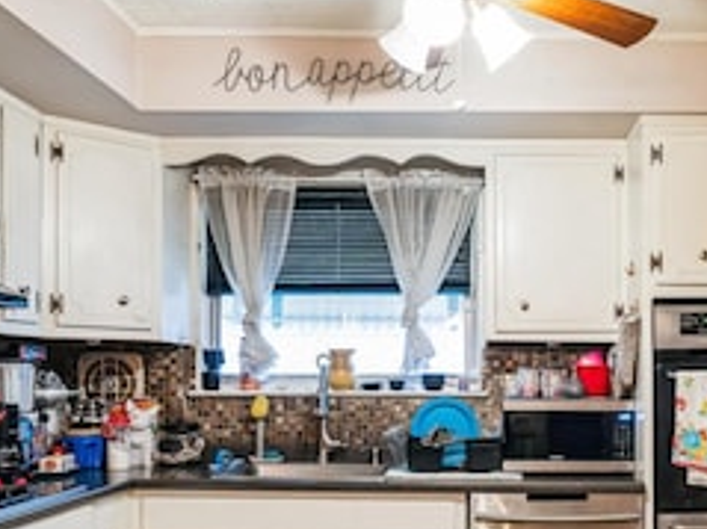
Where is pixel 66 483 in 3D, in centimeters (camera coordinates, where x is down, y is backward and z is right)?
(78, -299, -98)

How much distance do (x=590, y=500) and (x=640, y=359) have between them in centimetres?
57

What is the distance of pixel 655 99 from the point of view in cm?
294

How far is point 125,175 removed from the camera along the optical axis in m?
3.51

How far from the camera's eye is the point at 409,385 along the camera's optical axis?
11.7 feet

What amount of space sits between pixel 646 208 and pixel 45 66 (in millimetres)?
2065

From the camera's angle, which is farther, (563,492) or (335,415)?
(335,415)

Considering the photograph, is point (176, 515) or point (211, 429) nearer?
point (176, 515)

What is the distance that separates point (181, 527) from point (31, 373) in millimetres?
781

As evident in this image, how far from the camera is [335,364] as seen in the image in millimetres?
3606

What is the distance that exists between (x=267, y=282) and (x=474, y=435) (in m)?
1.18

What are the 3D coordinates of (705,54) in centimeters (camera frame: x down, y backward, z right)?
(-77, -292, 131)

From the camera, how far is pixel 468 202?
142 inches

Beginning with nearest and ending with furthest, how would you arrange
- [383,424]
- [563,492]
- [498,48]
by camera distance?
[498,48], [563,492], [383,424]

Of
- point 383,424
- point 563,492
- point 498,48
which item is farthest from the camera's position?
point 383,424

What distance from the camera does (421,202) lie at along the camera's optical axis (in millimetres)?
3636

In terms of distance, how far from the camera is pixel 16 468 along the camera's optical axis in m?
2.77

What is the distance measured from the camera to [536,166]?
3.30 m

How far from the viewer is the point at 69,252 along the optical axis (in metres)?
3.33

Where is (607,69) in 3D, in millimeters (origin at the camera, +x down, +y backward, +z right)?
(-711, -2971, 950)

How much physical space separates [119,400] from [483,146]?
74.4 inches

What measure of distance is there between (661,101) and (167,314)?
215 centimetres
